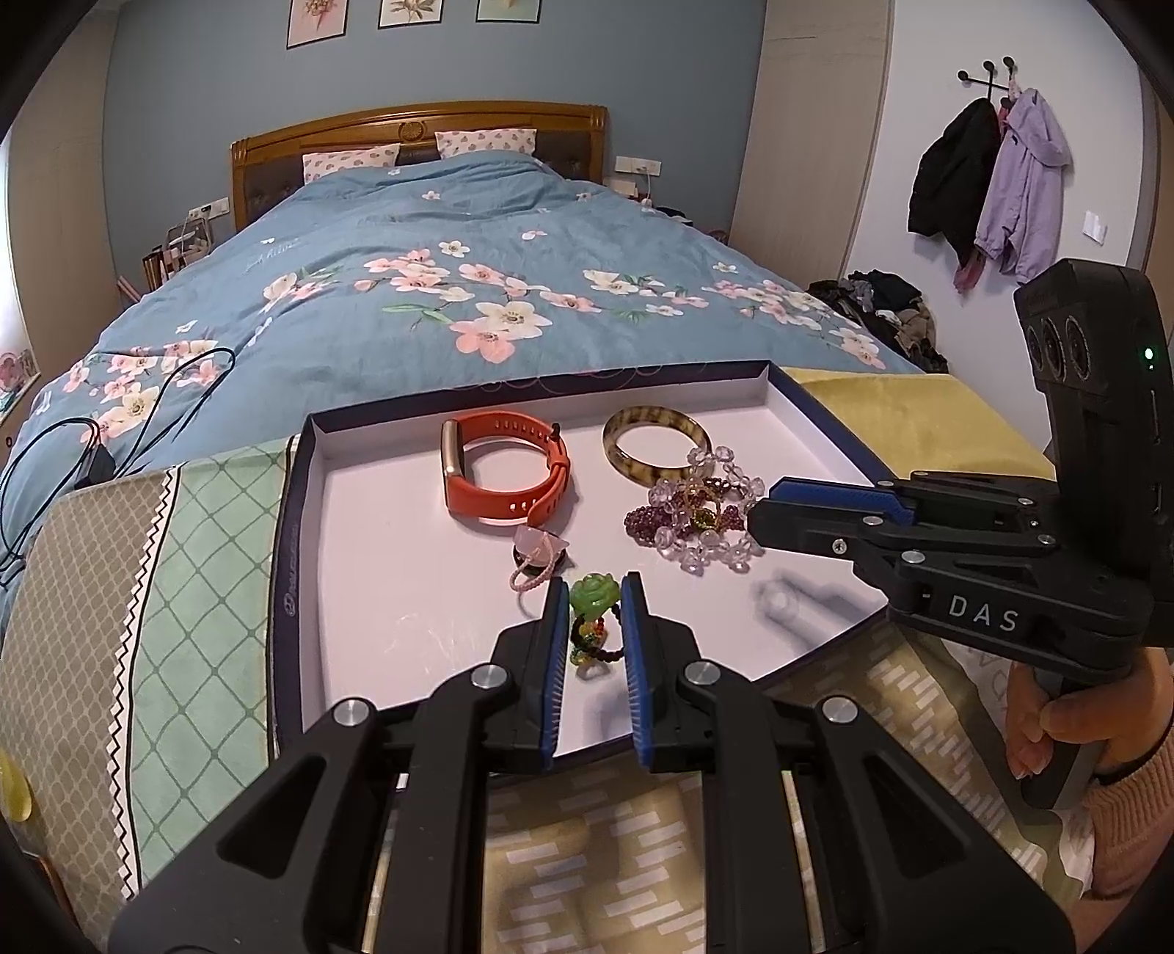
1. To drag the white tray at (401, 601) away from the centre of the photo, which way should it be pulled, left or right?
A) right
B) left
B
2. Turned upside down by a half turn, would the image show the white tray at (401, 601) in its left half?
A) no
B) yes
A
